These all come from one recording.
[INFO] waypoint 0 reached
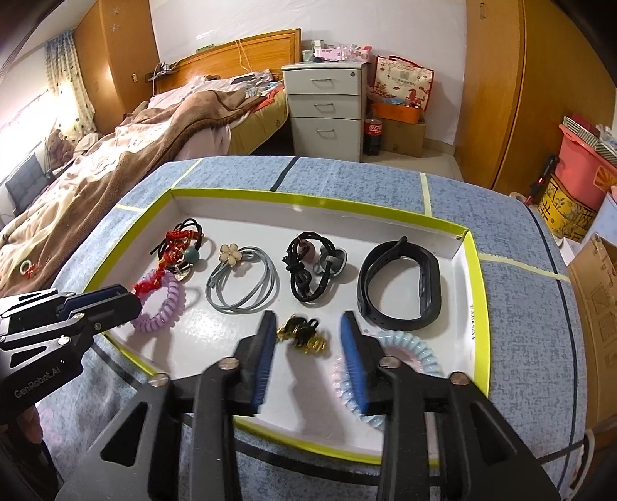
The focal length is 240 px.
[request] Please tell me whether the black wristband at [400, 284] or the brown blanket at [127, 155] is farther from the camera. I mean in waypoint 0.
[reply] The brown blanket sits farther back.
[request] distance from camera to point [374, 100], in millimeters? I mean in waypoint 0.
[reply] The depth is 1112mm.
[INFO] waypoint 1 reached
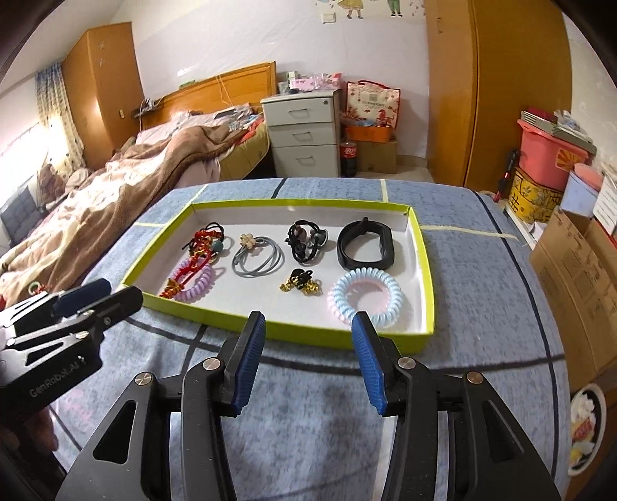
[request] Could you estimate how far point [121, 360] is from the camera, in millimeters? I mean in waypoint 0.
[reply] Roughly 126mm.
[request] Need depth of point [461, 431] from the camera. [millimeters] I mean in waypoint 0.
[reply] About 43mm.
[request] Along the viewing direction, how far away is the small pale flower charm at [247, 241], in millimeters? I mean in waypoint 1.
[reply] 240mm or so.
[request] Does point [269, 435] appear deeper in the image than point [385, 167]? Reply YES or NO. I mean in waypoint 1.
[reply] NO
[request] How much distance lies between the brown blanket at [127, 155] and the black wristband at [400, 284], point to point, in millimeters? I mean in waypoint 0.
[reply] It's about 858mm.
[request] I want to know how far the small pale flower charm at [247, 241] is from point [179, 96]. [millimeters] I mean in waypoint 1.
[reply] About 2074mm.
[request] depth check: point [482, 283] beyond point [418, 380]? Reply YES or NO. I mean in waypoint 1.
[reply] YES
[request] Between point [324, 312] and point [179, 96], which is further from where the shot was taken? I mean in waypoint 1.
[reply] Point [179, 96] sits farther back.
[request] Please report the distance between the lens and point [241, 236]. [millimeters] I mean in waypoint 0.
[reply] Close to 196mm.
